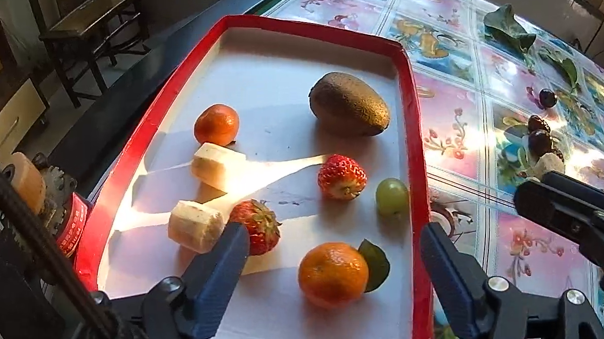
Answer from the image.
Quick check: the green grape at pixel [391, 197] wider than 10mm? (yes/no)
Yes.
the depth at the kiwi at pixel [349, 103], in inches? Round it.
8
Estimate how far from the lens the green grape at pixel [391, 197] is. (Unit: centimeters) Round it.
18
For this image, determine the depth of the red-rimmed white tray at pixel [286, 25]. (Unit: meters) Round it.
0.28
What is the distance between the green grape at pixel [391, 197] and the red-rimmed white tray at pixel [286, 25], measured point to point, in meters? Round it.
0.21
